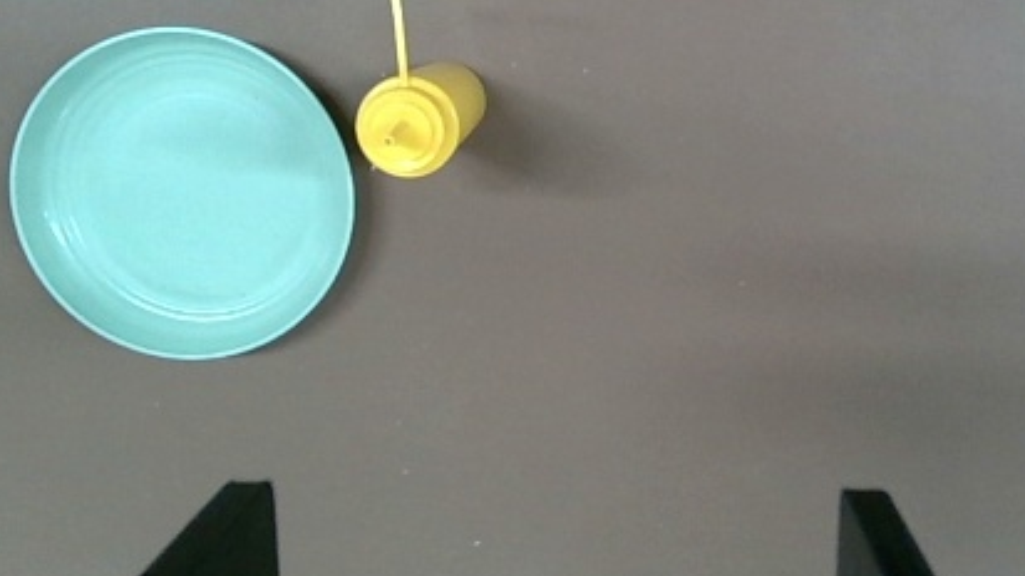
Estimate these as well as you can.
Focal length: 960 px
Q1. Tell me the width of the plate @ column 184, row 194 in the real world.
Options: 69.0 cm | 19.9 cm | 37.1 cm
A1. 19.9 cm

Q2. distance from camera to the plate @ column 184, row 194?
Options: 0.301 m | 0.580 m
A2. 0.580 m

